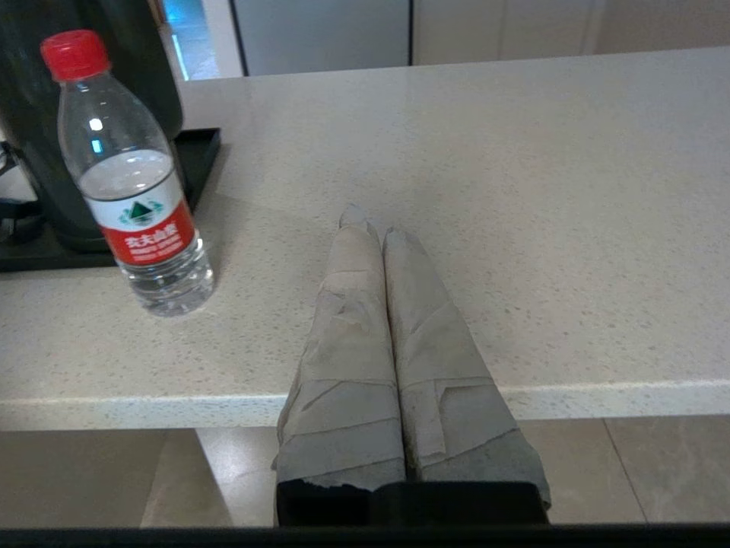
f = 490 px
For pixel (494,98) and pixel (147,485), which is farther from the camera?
pixel (147,485)

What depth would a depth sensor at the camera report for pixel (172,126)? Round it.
about 17 inches

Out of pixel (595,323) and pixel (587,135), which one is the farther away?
pixel (587,135)

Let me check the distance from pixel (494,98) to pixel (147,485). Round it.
about 43 inches

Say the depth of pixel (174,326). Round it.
about 15 inches

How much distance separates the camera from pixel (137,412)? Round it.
about 13 inches

